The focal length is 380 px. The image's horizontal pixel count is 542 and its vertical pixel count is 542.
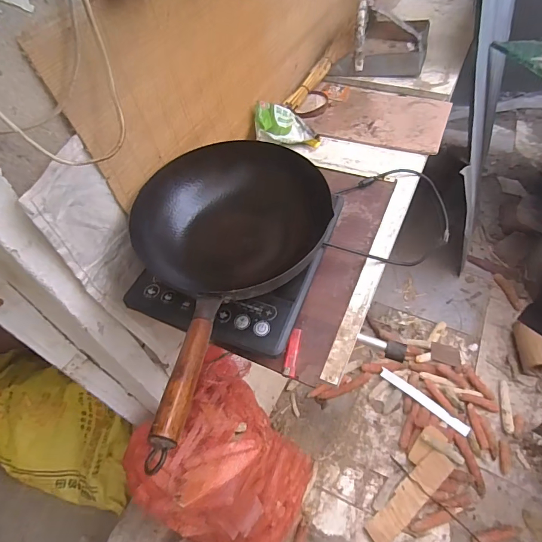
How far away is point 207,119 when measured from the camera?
765 millimetres

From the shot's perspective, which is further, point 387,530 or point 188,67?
point 387,530

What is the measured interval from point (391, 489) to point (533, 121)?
225.9 centimetres

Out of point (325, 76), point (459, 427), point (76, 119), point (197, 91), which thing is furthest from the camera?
point (459, 427)

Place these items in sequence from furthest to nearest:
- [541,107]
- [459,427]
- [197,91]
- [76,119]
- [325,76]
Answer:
[541,107], [459,427], [325,76], [197,91], [76,119]

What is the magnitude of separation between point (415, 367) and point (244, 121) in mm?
1046

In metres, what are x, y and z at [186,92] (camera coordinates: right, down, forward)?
(-0.156, -0.334, 0.698)

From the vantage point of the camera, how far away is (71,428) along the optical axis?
4.505ft

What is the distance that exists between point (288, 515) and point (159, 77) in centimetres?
108.5

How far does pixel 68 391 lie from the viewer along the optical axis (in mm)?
1353

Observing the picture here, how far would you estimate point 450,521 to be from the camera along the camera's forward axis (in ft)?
3.715

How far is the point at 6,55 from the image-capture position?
16.97 inches

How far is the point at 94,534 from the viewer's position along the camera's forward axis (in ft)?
4.352

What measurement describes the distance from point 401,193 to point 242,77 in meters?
0.442

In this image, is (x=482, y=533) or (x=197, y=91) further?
(x=482, y=533)

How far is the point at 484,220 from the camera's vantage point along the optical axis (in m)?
1.748

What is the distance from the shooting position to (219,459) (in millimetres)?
967

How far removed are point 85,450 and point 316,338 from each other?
1115 mm

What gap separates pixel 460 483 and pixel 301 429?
499mm

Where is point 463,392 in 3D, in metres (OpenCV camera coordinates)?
(0.658, 0.408, 1.315)

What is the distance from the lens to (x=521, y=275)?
157.3cm

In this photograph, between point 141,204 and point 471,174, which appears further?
point 471,174

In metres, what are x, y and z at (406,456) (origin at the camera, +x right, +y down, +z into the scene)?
(0.426, 0.573, 1.233)
